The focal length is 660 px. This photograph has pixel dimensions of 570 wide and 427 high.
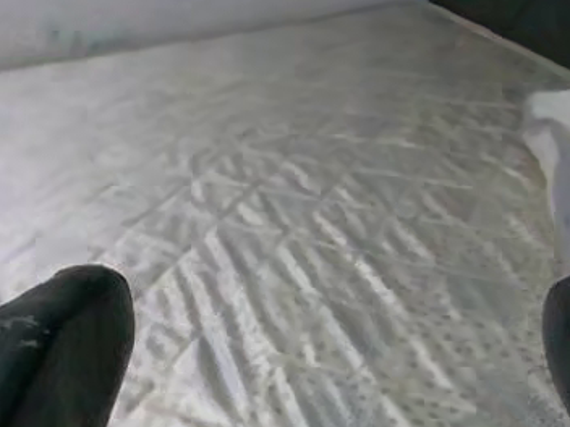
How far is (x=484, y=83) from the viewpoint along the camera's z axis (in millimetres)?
1161

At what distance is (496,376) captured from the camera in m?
0.593

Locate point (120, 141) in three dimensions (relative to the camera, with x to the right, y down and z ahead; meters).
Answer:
(-0.256, -0.110, 1.049)

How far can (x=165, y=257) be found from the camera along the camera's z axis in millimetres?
782

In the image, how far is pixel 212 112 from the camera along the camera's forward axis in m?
1.120

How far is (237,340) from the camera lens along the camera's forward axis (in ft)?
2.148

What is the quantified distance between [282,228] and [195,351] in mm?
225

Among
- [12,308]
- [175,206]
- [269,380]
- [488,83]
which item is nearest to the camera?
[12,308]

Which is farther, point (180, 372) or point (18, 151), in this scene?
point (18, 151)

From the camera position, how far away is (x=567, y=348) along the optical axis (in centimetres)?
9.2

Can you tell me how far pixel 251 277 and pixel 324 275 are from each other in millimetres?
81

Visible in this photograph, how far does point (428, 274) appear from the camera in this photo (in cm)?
72.6

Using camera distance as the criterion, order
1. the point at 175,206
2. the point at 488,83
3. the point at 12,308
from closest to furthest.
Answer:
the point at 12,308, the point at 175,206, the point at 488,83

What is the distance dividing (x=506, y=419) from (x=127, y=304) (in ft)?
1.707

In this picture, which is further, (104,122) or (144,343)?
(104,122)

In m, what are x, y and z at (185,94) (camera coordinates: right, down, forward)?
(-0.175, -0.207, 1.194)

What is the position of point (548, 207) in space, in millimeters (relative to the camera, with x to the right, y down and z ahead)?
(325, -6, 811)

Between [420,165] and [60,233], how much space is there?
49.1 cm

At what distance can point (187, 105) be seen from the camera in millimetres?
1152

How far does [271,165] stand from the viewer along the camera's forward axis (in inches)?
37.66

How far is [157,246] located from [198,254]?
0.056 meters

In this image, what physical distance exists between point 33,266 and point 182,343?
0.791 ft

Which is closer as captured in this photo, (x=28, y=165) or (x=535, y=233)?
(x=535, y=233)
